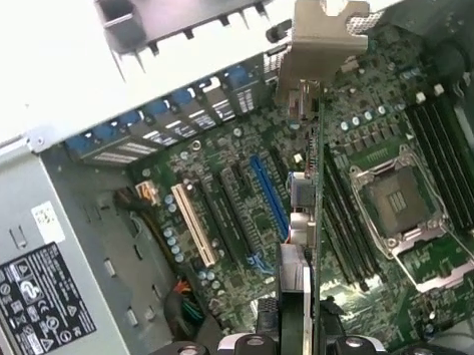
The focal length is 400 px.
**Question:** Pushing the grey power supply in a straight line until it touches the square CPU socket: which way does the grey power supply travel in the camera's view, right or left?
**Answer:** Right.

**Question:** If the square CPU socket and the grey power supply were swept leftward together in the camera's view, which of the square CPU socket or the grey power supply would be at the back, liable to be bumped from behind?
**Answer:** The square CPU socket.

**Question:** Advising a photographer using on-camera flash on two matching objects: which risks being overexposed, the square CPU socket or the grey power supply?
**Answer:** The grey power supply.

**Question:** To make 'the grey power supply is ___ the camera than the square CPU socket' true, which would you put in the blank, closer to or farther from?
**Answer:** Closer to.

